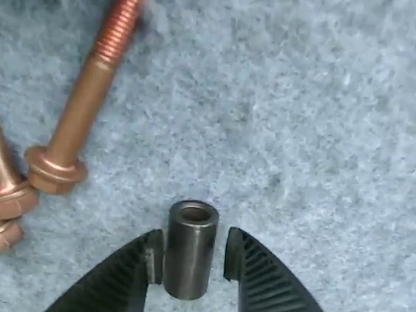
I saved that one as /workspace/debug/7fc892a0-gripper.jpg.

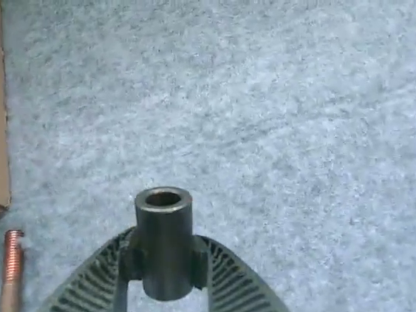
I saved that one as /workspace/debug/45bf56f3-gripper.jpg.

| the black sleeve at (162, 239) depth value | 106 mm |
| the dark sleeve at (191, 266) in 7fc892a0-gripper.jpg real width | 18 mm |
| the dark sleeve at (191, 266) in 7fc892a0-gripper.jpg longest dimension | 34 mm |
